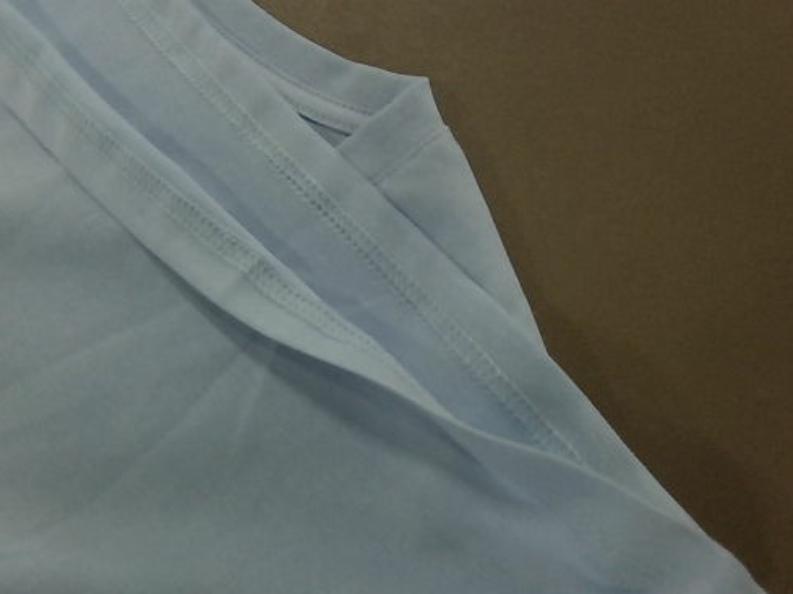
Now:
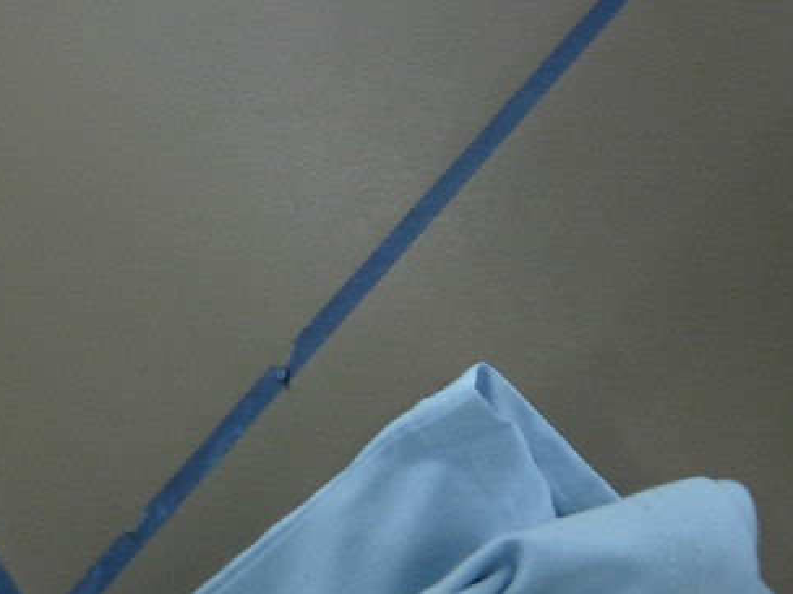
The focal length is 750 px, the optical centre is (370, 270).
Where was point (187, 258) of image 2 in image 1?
out of view
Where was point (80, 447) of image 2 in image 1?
out of view
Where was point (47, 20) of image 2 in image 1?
out of view
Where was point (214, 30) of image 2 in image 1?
out of view
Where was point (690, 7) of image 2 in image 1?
out of view
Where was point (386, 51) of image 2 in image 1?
out of view
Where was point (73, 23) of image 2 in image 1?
out of view
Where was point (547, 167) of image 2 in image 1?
out of view
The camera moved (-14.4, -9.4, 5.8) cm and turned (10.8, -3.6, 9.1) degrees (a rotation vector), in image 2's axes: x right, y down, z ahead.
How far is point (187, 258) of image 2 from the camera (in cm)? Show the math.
Match in image 1: out of view, so can't triangulate
Depth ≈ 31.5 cm
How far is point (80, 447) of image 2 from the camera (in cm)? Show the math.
Match in image 1: out of view, so can't triangulate
Depth ≈ 29.1 cm
